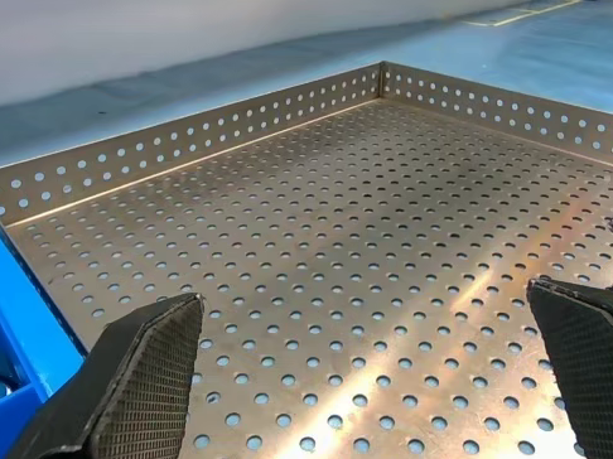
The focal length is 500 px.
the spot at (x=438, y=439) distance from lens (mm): 197
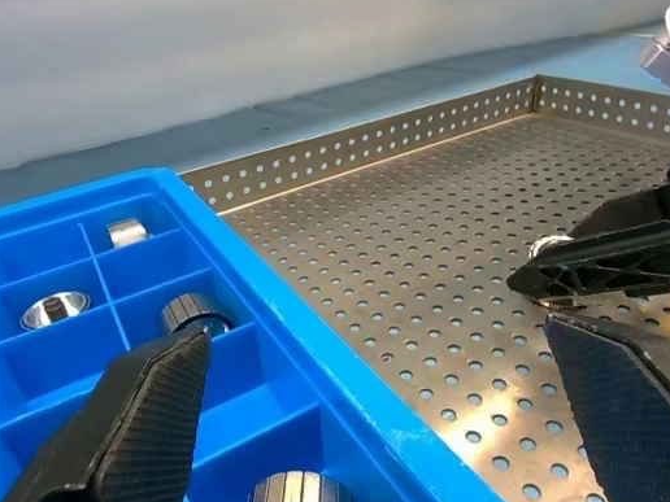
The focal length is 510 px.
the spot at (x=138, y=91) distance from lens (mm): 573
